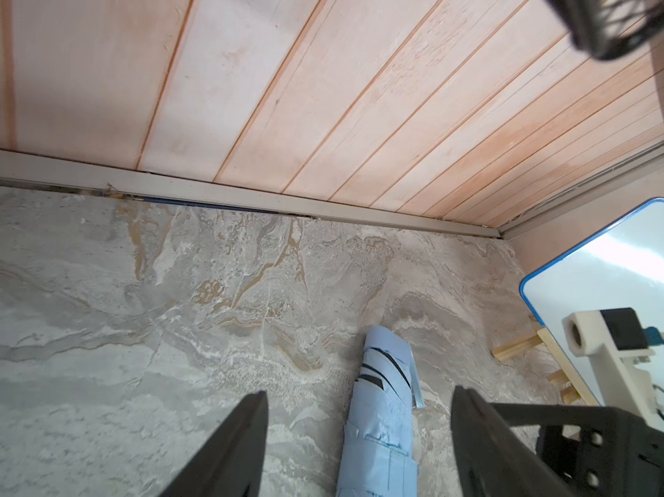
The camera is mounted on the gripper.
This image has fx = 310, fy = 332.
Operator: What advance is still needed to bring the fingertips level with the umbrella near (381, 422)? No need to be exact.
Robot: 10 centimeters
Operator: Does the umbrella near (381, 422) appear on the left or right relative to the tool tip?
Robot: right
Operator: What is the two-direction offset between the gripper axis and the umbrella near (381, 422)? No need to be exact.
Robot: right by 2 centimeters, down by 16 centimeters
